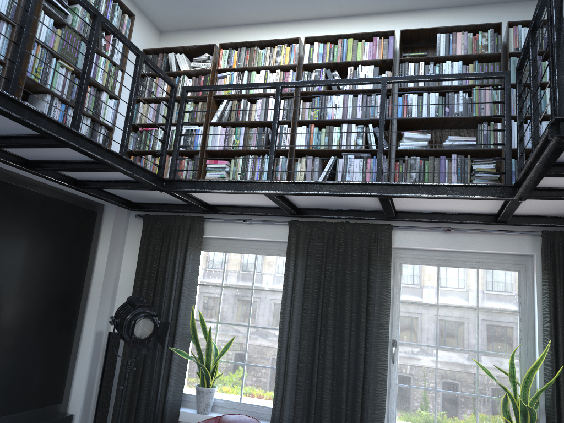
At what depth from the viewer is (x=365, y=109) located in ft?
14.4

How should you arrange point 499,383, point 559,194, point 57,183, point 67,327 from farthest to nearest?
point 67,327
point 57,183
point 499,383
point 559,194

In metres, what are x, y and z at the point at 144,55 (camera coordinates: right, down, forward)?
(-1.04, -1.03, 3.68)

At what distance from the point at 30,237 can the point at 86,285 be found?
34.0 inches

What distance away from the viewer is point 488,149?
3961 millimetres

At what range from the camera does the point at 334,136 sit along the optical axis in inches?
173

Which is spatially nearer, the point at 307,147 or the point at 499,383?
the point at 499,383

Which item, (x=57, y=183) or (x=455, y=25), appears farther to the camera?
(x=455, y=25)

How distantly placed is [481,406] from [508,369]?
37cm

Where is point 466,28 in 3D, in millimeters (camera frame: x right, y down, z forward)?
(1634, -1446, 4316)

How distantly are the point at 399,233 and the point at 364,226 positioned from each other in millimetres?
311

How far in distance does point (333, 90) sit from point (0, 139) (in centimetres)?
272

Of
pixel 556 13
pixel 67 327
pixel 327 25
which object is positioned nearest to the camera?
pixel 556 13

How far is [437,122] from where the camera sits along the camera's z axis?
4.25 meters

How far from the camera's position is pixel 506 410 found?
3.71 meters

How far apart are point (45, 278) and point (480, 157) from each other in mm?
3857

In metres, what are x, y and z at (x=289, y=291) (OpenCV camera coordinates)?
(0.07, 0.88, 4.34)

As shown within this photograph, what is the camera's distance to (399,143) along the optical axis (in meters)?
4.31

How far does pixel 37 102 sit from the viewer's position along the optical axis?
366cm

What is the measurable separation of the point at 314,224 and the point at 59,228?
227cm

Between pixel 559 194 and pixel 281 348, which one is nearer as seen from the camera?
pixel 559 194

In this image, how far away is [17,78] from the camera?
8.45 feet

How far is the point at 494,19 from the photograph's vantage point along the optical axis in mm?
4517
